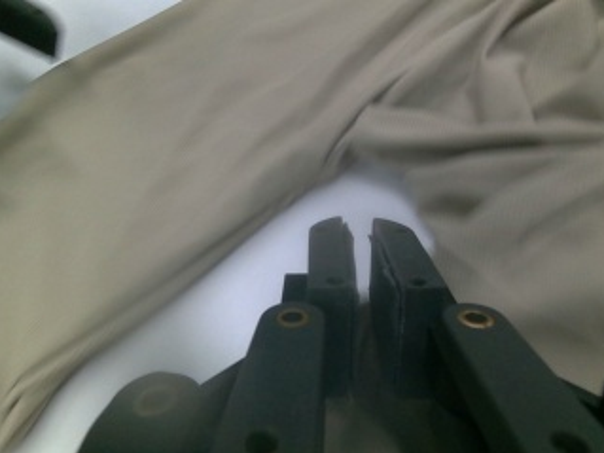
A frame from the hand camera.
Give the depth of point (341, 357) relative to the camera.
approximately 3.0 in

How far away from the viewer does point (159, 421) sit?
approximately 2.1 in

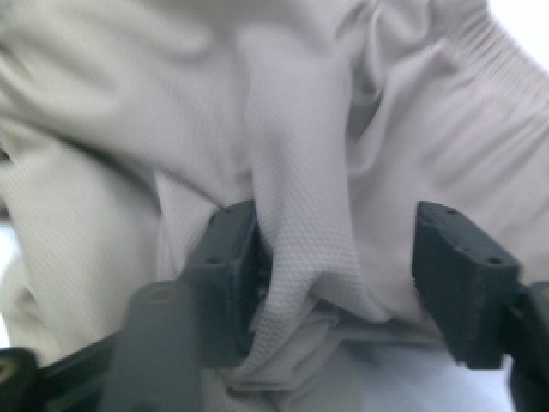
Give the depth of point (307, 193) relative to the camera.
approximately 3.4 in

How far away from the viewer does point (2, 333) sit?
approximately 4.6 in

